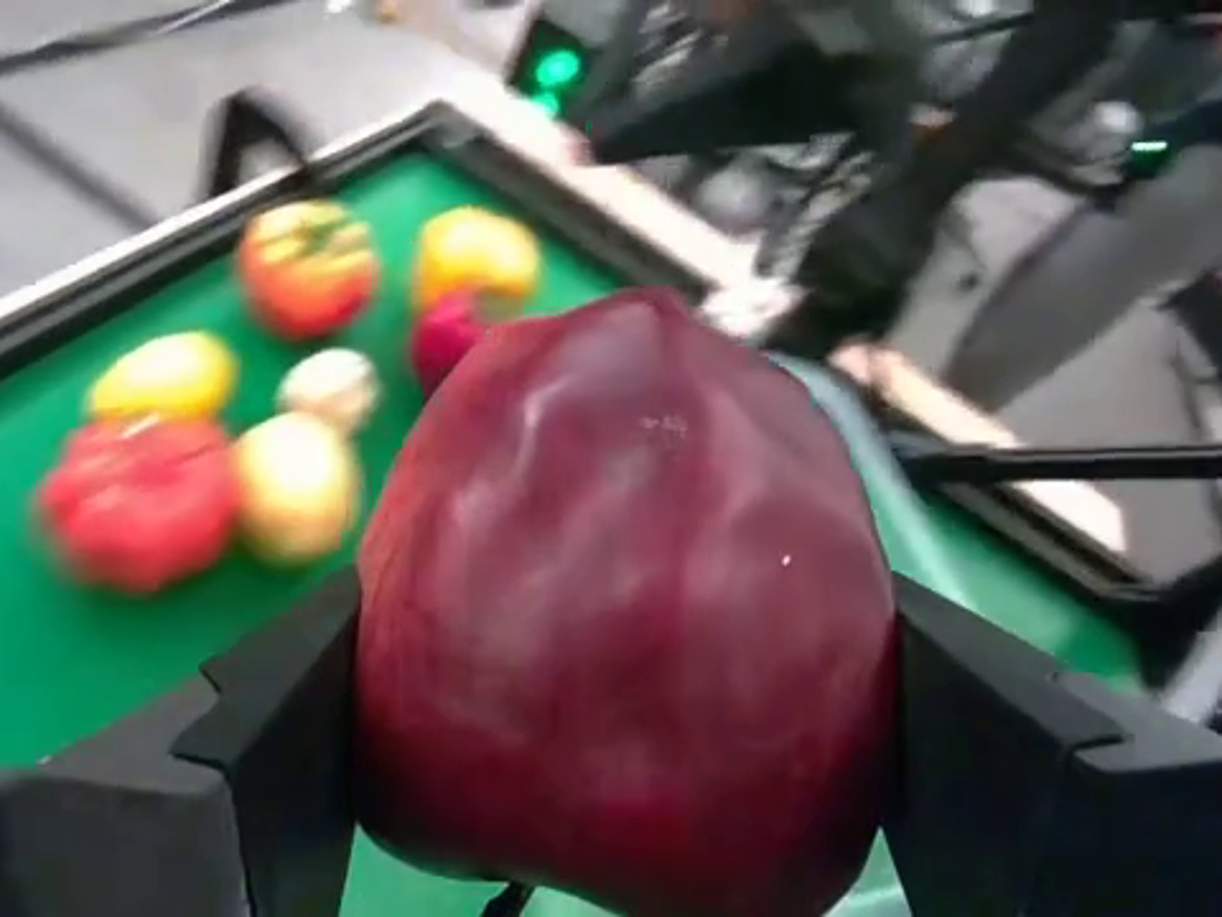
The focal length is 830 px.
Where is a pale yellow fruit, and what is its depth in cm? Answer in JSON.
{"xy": [296, 454], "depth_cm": 39.4}
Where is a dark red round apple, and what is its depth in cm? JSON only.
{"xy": [630, 661], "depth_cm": 7.6}
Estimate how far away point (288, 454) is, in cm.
39.2
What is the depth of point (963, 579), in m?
0.62
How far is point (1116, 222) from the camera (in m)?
1.66
